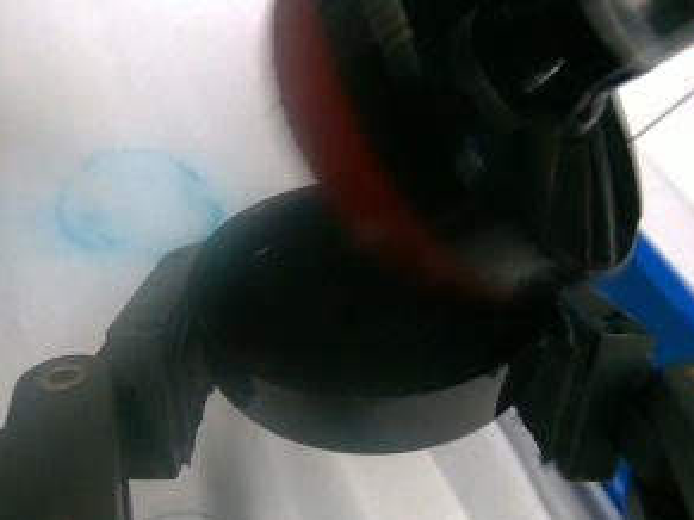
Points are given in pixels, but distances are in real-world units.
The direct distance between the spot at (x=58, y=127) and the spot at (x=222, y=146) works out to 5.4 centimeters.
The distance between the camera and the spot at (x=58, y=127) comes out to 16.3 centimeters.
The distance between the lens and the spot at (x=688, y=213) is 25.0 centimeters.
